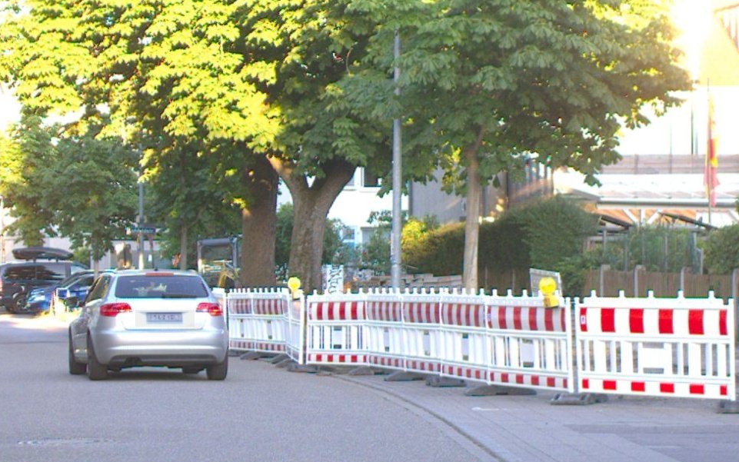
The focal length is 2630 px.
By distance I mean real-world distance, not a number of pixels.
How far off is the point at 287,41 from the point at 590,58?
52.5 ft

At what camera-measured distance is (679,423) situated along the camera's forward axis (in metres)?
25.1

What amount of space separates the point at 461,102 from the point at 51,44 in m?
17.7

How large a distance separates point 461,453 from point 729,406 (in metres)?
6.86

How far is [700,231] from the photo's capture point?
51120mm

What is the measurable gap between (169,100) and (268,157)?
333 cm

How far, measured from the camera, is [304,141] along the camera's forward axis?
52.3 meters

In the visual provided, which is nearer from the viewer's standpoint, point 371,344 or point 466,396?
point 466,396

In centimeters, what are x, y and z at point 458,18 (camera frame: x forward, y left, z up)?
(4031, -135, 320)

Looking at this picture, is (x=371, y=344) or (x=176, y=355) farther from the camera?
(x=371, y=344)

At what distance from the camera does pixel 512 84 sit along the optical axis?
35652mm

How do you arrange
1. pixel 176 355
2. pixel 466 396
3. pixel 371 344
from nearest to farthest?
pixel 466 396 < pixel 176 355 < pixel 371 344

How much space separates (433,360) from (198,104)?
65.5 feet

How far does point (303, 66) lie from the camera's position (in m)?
52.5

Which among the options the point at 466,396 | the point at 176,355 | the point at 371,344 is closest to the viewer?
the point at 466,396

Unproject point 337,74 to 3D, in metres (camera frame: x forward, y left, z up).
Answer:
(52.67, 0.65, 3.10)

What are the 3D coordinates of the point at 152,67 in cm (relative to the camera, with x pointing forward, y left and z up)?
(5769, 475, 357)

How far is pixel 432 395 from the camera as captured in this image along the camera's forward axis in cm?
2997

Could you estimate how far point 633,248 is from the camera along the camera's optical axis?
4952 centimetres

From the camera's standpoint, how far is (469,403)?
28225mm

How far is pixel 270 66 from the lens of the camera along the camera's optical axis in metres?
53.3

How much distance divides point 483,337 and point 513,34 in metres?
6.27
